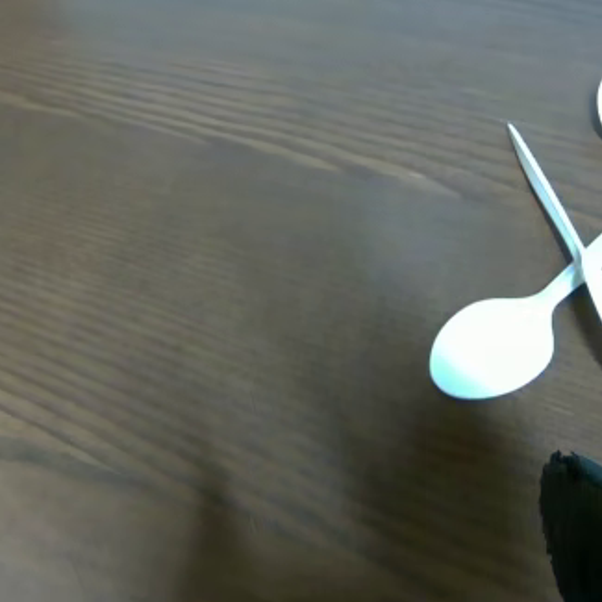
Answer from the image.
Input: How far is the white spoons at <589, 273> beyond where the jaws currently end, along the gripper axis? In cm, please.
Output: 15.3
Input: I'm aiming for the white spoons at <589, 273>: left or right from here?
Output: right
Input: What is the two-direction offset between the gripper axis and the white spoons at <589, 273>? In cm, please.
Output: right 14.0, down 3.6
